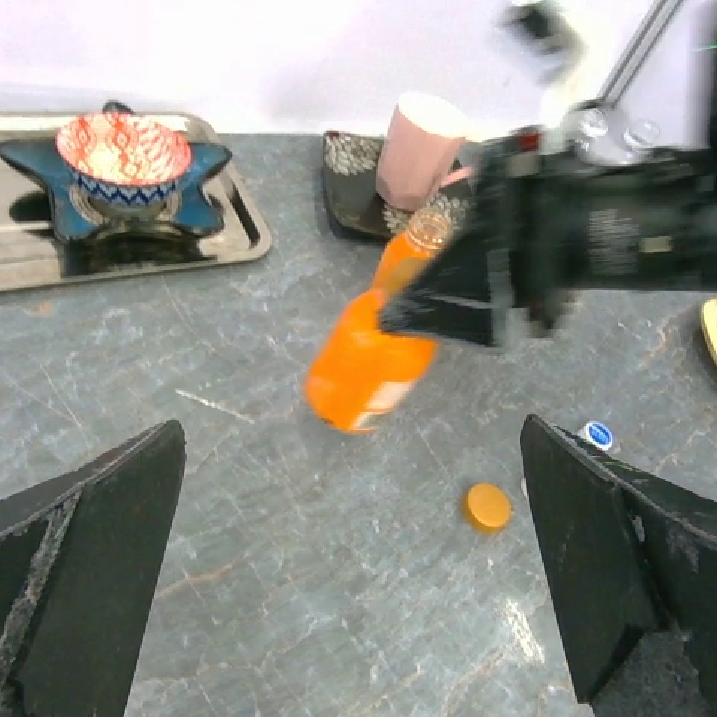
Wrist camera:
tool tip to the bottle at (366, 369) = 20.1 centimetres
